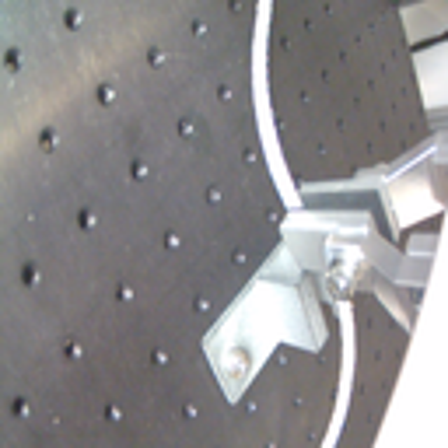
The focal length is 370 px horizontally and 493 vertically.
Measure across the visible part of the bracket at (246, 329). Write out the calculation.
True size ≈ 4.9 cm
Opposite edges: (207, 354), (314, 288)
Apparent size = √((314 − 207)² + (354 − 288)²) = 126 px
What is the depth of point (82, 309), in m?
0.120
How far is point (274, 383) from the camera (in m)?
0.175
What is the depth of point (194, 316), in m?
0.147
